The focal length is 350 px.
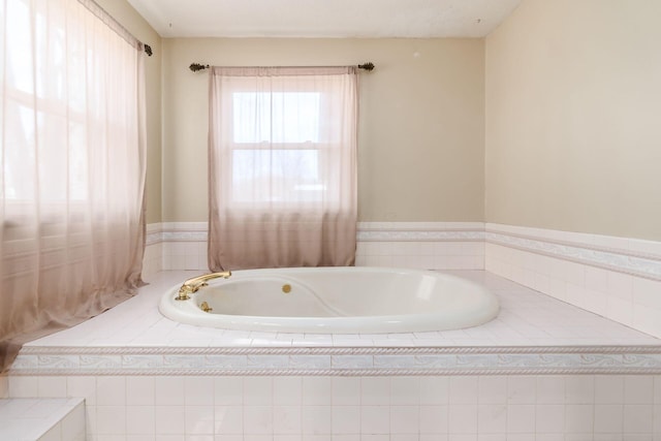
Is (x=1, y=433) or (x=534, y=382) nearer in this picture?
(x=1, y=433)

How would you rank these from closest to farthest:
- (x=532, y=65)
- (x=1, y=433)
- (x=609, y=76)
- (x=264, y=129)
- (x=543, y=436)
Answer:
(x=1, y=433) → (x=543, y=436) → (x=609, y=76) → (x=532, y=65) → (x=264, y=129)

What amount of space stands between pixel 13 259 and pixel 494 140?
2864 millimetres

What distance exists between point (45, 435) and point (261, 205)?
1771 millimetres

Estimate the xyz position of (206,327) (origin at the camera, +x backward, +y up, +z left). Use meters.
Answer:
(-1.44, -0.44, 0.51)

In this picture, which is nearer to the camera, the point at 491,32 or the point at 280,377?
the point at 280,377

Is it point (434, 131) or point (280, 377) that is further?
point (434, 131)

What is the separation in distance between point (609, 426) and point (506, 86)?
2.07m

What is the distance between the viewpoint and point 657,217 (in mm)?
1373

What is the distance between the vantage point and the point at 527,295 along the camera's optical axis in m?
2.01

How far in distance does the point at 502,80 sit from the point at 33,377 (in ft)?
9.98

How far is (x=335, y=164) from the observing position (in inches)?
104

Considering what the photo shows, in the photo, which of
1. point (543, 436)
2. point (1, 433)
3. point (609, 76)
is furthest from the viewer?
point (609, 76)

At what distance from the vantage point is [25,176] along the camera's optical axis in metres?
1.37

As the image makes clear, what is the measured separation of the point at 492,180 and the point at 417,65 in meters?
1.05

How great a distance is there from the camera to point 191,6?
2283 millimetres

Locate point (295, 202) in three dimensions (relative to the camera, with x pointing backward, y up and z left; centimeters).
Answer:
(-264, 13, 26)

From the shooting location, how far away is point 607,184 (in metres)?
1.60

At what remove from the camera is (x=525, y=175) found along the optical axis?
7.41ft

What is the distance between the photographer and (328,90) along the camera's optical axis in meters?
2.62

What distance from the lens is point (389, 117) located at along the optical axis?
2.73 m

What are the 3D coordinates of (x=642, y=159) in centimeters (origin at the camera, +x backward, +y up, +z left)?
(-142, 25, -126)

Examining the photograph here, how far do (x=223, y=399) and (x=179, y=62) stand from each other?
247 centimetres
